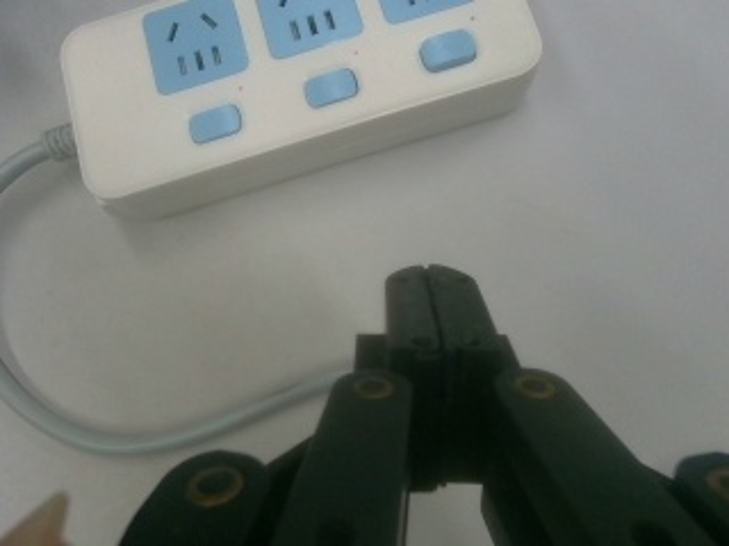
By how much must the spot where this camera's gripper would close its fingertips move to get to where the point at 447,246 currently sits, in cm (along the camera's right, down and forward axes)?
(1.9, -1.6, 7.6)

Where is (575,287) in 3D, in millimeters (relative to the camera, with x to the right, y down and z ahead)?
(78, 5, 180)

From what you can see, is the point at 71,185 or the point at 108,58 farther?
the point at 71,185

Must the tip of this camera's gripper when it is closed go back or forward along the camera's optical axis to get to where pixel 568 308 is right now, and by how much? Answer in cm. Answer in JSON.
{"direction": "forward", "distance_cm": 6.8}

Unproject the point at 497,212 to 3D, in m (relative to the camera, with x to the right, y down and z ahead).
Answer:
(0.051, -0.023, 0.188)

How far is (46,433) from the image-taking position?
0.187 meters

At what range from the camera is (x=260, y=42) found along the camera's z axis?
6.88 inches

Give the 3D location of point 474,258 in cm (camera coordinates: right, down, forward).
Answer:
(4.2, -0.6, 18.6)

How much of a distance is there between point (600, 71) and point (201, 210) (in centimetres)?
16.8

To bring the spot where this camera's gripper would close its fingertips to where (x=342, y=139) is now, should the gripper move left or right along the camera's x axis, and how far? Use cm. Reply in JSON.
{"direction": "left", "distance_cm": 2.0}

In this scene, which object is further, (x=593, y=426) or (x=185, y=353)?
(x=185, y=353)

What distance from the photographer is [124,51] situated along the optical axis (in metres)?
0.181

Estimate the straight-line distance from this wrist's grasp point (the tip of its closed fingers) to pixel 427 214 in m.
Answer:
0.084

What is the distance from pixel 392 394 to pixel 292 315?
0.397 feet

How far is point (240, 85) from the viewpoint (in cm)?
17.3

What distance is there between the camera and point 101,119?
177 mm

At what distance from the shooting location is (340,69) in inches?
6.71

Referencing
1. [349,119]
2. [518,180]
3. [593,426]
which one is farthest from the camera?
[518,180]

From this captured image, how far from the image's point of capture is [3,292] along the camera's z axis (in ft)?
0.662

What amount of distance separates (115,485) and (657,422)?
0.198 metres

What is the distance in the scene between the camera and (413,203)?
19.1 centimetres

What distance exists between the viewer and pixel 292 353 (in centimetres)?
18.7

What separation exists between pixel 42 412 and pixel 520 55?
216 millimetres

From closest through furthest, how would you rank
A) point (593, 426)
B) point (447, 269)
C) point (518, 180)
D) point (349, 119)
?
point (593, 426)
point (447, 269)
point (349, 119)
point (518, 180)

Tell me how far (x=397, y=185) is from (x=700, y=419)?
13.8 centimetres

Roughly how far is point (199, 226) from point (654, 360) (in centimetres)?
17.9

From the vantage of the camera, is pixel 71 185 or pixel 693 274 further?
pixel 71 185
